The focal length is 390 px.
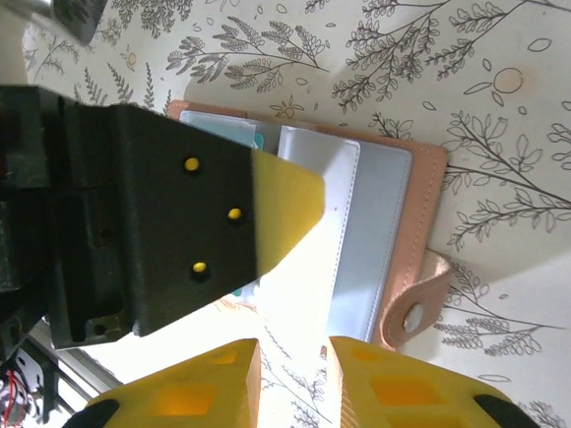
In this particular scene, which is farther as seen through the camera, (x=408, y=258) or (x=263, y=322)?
(x=263, y=322)

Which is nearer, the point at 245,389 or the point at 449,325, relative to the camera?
the point at 245,389

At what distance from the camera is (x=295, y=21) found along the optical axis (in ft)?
0.587

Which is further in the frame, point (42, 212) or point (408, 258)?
point (408, 258)

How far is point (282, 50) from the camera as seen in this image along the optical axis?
185mm

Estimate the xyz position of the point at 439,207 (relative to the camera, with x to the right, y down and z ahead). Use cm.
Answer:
(6.1, -0.3, 15.2)

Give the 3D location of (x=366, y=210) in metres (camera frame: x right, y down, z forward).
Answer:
(0.034, -0.002, 0.160)

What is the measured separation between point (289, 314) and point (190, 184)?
0.378ft

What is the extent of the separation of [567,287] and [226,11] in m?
0.198

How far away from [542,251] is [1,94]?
6.56 inches

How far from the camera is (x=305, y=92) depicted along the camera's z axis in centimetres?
18.0

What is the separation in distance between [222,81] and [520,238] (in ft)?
0.529

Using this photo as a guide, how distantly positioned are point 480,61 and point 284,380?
0.582ft

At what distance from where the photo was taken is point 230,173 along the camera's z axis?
0.100 meters

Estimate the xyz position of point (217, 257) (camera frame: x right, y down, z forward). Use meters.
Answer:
(-0.018, 0.011, 0.103)

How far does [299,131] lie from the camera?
17.3 centimetres

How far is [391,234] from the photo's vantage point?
0.158 metres

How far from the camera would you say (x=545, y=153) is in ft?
0.427

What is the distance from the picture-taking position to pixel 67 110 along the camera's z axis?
91 mm

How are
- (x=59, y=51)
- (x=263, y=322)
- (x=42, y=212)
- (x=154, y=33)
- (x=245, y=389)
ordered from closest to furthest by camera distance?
(x=245, y=389)
(x=42, y=212)
(x=263, y=322)
(x=154, y=33)
(x=59, y=51)

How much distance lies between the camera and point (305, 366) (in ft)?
0.654

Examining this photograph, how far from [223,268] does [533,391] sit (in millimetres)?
126

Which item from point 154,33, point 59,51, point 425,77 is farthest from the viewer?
point 59,51
